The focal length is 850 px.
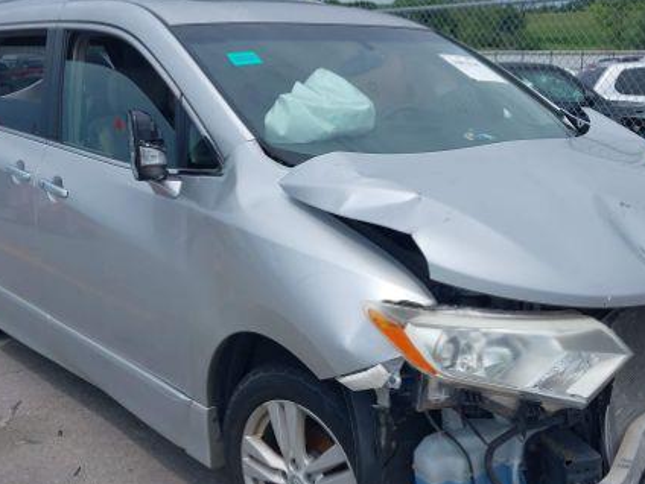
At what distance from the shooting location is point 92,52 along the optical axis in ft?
12.6

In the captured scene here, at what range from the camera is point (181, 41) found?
3.32m

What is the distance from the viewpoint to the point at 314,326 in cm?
251

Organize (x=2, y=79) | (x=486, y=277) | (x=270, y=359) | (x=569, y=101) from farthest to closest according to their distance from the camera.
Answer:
(x=569, y=101), (x=2, y=79), (x=270, y=359), (x=486, y=277)

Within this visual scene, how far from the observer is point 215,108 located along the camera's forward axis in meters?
3.09

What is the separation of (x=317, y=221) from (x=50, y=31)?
6.99 ft

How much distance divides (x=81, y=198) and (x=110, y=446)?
1.20 m

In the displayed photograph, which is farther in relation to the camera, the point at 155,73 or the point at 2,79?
the point at 2,79

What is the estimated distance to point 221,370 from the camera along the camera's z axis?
121 inches

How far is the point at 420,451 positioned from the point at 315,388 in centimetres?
37

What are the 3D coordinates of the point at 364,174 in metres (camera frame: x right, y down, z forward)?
(0.14, -0.22, 2.77)

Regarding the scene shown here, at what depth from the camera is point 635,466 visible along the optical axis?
2489mm

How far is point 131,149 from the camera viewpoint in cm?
323

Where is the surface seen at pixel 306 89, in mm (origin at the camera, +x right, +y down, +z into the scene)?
(-61, -586, 3280)

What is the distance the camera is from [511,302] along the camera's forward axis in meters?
2.56

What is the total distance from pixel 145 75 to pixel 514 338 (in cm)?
192

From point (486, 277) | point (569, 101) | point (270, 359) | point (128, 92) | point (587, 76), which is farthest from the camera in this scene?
point (587, 76)

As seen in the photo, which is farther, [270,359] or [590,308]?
[270,359]

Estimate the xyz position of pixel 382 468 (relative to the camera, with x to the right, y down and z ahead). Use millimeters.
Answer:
(176, 664, 2487)

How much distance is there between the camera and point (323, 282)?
2535mm

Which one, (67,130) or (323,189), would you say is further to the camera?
(67,130)

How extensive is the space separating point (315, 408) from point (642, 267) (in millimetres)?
1069

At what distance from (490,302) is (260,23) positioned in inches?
67.8
